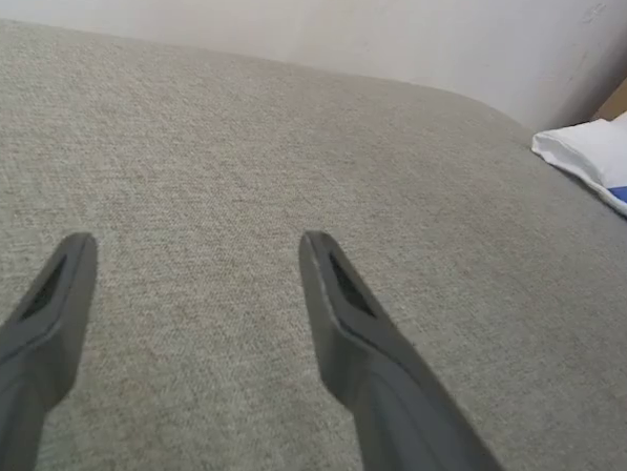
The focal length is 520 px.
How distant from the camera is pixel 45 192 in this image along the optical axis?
0.142 m

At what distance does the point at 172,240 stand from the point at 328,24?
47.4cm

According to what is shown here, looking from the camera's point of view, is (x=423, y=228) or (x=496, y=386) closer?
(x=496, y=386)

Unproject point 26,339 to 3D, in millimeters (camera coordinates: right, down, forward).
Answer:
(-41, 15, 70)

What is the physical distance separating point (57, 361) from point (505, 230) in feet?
0.855

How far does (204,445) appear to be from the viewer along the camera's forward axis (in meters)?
0.116

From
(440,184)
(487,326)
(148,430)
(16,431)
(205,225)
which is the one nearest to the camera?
(16,431)

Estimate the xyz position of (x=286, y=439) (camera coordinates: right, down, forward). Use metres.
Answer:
(-0.007, 0.047, 0.128)

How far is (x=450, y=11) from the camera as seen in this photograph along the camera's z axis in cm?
66.1

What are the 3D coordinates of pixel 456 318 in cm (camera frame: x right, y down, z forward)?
(4.9, 2.9, 20.4)

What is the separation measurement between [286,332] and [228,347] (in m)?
0.021

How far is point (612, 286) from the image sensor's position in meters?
0.302

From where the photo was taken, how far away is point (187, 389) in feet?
0.406

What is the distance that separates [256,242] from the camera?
0.180 m

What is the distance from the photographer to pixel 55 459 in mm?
98

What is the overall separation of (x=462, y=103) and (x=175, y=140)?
1.191ft

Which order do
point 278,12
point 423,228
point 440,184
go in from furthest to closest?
point 278,12, point 440,184, point 423,228

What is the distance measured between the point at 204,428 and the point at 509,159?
35.1 cm

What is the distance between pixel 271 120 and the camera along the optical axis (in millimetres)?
274

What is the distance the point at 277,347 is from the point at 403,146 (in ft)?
0.704

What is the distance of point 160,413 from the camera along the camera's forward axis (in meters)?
0.116

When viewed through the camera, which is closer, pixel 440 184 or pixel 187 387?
pixel 187 387

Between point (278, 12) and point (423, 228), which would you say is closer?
point (423, 228)
